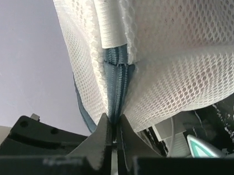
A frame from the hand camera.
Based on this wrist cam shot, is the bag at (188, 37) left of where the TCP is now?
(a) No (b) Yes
a

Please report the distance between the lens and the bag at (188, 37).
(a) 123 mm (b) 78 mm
a

